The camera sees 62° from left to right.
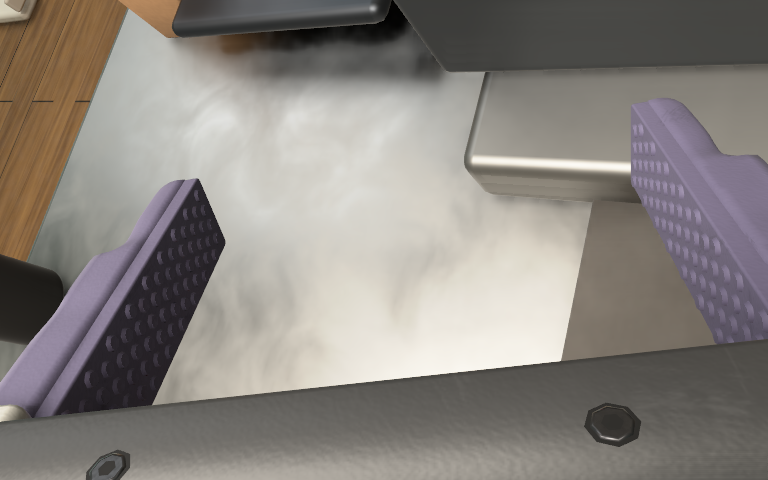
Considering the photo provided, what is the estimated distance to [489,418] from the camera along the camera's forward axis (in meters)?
0.06

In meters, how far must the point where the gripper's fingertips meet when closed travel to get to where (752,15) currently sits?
0.16

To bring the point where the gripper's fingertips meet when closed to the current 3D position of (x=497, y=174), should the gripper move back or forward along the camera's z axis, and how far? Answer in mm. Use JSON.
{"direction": "forward", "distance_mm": 152}

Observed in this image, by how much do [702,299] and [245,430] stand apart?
8.1cm

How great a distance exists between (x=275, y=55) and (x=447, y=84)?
0.481ft

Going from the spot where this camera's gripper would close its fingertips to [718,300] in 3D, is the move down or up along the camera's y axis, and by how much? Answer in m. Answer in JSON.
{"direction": "down", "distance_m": 0.024}

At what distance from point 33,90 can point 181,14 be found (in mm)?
2000

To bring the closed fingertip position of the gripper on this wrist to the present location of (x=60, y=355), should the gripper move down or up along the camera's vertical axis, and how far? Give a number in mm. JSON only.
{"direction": "down", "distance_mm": 34}

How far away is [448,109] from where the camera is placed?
37.1 cm

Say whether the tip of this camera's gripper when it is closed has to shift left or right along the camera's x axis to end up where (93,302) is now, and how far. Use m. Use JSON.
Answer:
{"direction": "left", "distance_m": 0.060}

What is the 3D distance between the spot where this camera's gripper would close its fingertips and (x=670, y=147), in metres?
0.06

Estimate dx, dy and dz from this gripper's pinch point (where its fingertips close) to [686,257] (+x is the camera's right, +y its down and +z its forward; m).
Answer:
(0.047, 0.018, -0.039)

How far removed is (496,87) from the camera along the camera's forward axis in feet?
1.02

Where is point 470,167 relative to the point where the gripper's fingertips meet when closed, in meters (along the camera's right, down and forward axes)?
(0.036, -0.021, 0.157)

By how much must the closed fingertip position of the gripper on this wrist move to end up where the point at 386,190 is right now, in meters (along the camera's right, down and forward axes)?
(-0.005, -0.014, 0.222)

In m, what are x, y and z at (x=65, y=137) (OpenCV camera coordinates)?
(-0.976, -0.314, 1.947)

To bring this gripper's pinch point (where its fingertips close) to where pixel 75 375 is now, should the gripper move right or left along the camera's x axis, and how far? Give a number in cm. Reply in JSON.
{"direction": "left", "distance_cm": 5.5}

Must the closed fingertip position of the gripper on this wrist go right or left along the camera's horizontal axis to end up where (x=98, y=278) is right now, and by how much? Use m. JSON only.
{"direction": "left", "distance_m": 0.062}

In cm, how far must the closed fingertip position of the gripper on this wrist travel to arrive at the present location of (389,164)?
22.9

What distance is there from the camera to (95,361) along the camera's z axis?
0.348 feet
